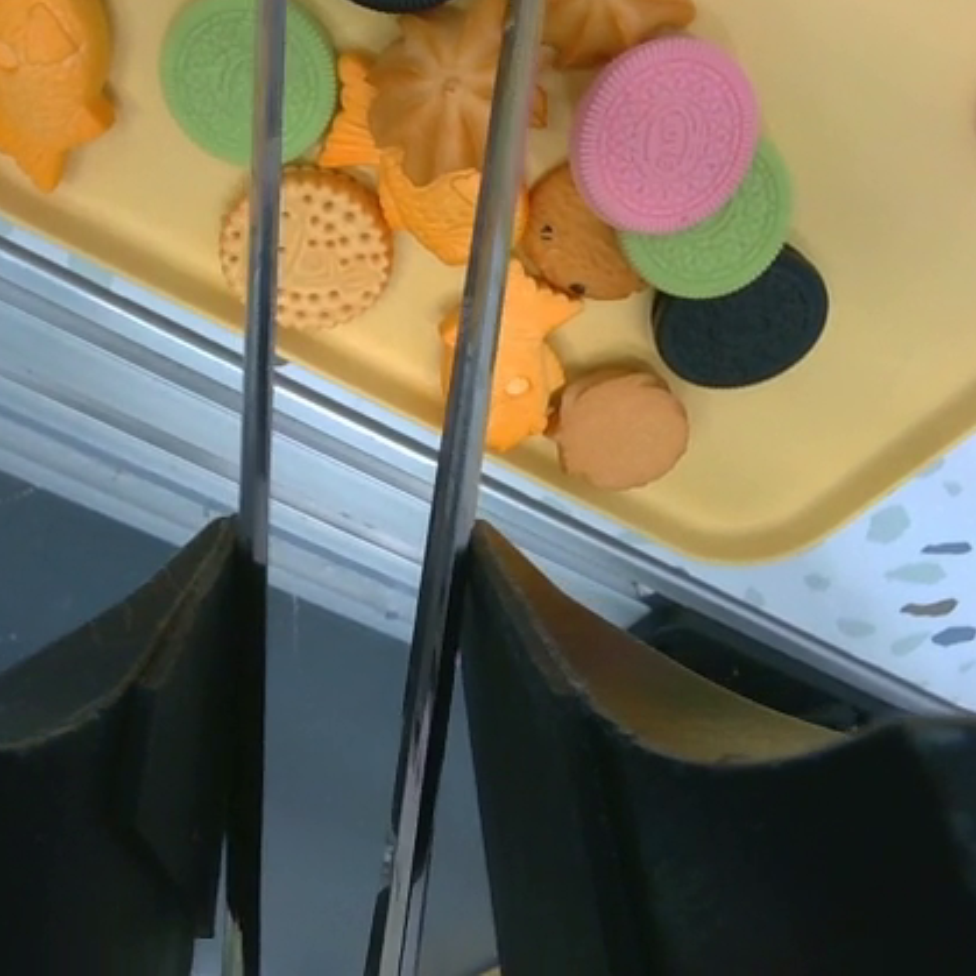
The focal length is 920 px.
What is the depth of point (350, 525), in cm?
33.5
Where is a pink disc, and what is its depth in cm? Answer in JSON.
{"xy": [665, 131], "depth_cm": 21.0}
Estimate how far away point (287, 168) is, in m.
0.241
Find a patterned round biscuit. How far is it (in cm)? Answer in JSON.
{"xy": [334, 236], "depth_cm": 24.6}
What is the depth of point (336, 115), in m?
0.228
